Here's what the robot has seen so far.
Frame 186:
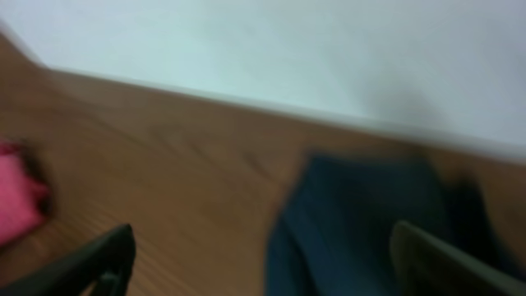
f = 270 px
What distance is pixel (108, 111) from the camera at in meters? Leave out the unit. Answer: 0.544
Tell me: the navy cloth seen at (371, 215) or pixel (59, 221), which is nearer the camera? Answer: navy cloth seen at (371, 215)
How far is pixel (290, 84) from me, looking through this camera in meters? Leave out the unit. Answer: 0.395
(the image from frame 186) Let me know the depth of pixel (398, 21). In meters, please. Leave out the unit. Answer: 0.264
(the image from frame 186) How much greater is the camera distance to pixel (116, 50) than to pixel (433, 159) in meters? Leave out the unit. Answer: 0.175
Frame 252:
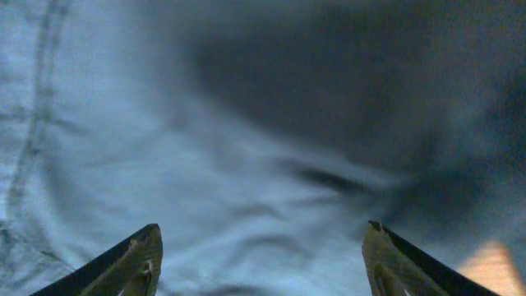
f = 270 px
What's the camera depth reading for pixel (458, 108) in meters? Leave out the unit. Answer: 0.143
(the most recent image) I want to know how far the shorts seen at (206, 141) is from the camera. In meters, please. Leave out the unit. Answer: 0.149
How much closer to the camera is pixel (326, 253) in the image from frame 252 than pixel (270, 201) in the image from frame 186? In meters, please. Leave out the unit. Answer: 0.197
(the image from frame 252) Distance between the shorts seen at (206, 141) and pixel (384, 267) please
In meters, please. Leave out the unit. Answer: 0.105
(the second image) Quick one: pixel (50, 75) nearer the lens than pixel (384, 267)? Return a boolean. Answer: False
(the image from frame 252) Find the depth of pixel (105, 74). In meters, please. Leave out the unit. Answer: 0.142
